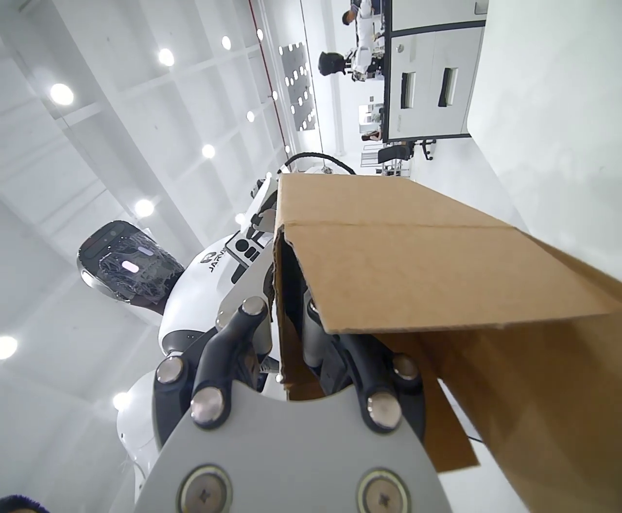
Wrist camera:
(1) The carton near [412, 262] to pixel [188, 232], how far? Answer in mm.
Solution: Roughly 4311 millimetres.
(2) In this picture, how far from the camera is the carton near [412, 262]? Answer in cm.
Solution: Roughly 8.7 centimetres.
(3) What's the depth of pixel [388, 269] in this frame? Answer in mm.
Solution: Roughly 83 millimetres.
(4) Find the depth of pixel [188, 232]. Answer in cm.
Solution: Roughly 390.2 centimetres.
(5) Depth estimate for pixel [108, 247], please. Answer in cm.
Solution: Roughly 51.1 centimetres.
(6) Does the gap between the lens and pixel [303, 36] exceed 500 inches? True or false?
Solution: False.
